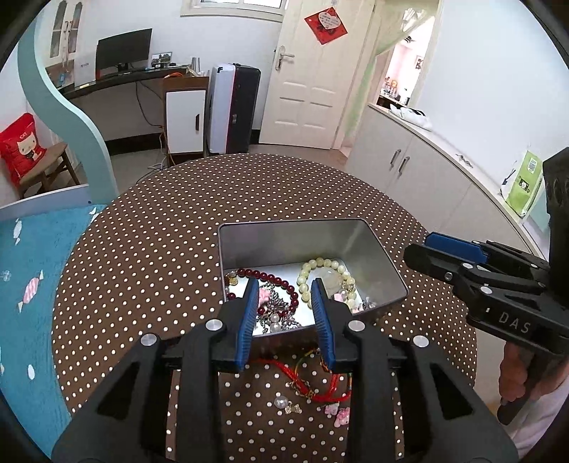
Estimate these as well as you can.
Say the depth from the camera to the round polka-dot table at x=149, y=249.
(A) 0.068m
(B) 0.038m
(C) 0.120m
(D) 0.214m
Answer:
D
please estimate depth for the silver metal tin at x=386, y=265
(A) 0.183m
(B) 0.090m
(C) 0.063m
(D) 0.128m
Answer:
A
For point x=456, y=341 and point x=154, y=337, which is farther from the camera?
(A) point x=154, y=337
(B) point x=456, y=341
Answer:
B
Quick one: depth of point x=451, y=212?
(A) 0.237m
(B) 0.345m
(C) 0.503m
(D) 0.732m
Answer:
D
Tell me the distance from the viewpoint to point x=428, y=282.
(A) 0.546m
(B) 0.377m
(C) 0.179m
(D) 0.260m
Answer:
D
